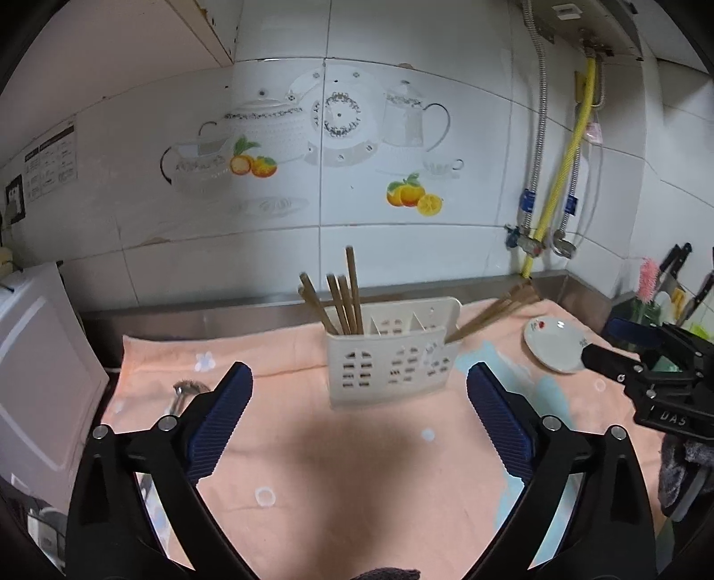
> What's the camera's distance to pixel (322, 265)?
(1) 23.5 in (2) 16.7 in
(2) 16.7 in
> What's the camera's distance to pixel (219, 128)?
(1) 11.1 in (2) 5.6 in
(1) 11.1 in
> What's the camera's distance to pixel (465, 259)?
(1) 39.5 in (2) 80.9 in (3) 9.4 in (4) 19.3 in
(4) 19.3 in
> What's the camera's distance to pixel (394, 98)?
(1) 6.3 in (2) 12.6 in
(2) 12.6 in
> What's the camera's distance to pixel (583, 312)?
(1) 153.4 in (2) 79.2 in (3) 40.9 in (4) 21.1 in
(4) 21.1 in
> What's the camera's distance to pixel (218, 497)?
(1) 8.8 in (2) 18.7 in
(1) 8.8 in
